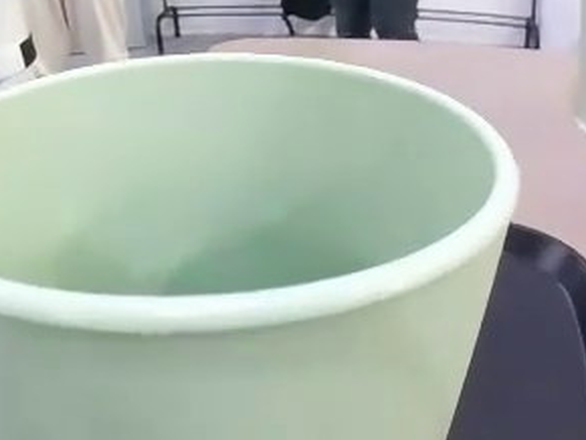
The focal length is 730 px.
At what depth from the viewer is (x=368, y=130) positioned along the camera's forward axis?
0.114 m

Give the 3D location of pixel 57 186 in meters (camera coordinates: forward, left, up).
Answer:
(0.115, 0.038, 0.006)

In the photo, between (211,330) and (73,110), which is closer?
(211,330)

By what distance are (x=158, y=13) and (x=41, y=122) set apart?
13.949 feet

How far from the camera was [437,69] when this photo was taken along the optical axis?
2.206 feet

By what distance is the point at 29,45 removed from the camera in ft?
2.123

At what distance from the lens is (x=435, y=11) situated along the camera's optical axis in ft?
12.788

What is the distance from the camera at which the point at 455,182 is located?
0.100 metres

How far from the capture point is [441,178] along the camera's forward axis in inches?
4.06

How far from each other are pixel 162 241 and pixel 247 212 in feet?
0.052

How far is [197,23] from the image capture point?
4176 mm

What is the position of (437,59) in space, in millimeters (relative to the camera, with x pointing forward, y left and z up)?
(704, -143, 158)

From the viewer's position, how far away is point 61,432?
0.067m

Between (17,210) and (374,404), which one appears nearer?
(374,404)

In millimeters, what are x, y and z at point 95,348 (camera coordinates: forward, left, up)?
(60, 17, -11)

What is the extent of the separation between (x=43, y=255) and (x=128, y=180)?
0.063ft

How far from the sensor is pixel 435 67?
681mm

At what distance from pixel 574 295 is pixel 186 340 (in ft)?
1.039

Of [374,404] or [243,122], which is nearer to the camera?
[374,404]
